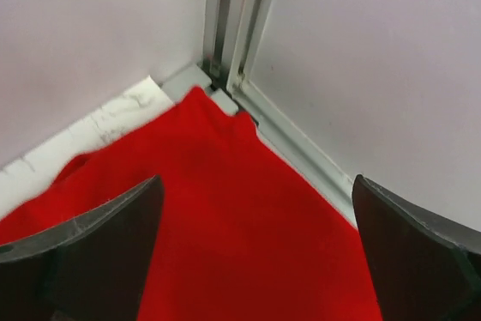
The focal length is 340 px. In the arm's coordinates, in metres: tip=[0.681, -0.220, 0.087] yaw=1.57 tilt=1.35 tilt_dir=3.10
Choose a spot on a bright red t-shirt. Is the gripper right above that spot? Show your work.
Bright red t-shirt: at (237, 225)
Going straight down, the gripper lands at: (237, 223)
Offset right in the picture ~ 0.000 m
Offset up in the picture ~ -0.001 m
Picture right, in the arm's axes = (cos(yaw), sin(yaw)) = (cos(1.57), sin(1.57)) = (0.001, 1.000)
Picture up, in the arm's axes = (-sin(yaw), cos(yaw)) = (-1.000, 0.001)
Move = offset right * picture right + offset up * picture up = 0.000 * (0.001, 1.000) + (-0.001) * (-1.000, 0.001) = (0.001, 0.000) m
Goal = tip + move = (0.681, -0.220) + (0.001, 0.000) = (0.682, -0.220) m
Length of the move = sqrt(0.001**2 + 0.000**2) = 0.001 m
Lined up (within 0.02 m)? 0.001 < 0.02, so yes
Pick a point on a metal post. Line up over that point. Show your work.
Metal post: at (237, 2)
Going straight down, the gripper lands at: (237, 223)
Offset right in the picture ~ -0.011 m
Offset up in the picture ~ 0.119 m
Picture right, in the arm's axes = (cos(yaw), sin(yaw)) = (cos(1.57), sin(1.57)) = (0.001, 1.000)
Picture up, in the arm's axes = (-sin(yaw), cos(yaw)) = (-1.000, 0.001)
Move = offset right * picture right + offset up * picture up = -0.011 * (0.001, 1.000) + 0.119 * (-1.000, 0.001) = (-0.119, -0.011) m
Goal = tip + move = (0.681, -0.220) + (-0.119, -0.011) = (0.562, -0.231) m
Length of the move = sqrt((-0.119)**2 + (-0.011)**2) = 0.120 m
Lined up before moving (within 0.02 m)? 0.120 >= 0.02, so no
